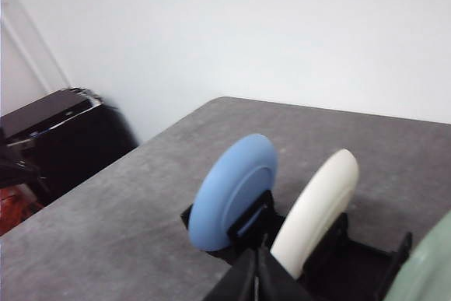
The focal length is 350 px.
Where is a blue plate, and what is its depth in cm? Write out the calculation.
Position in the image: (244, 173)
Endpoints: (192, 243), (269, 140)
Apparent span = √((269 − 192)² + (243 − 140)²) = 129 px
Real span ≈ 18.5 cm
Depth = focal length × real span ÷ apparent span = 350 × 18.5 ÷ 129 = 50.2 cm
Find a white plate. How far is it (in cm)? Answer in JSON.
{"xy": [325, 196], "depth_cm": 37.2}
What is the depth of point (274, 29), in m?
0.856
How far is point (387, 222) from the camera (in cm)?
54.9
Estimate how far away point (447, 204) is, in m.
0.547
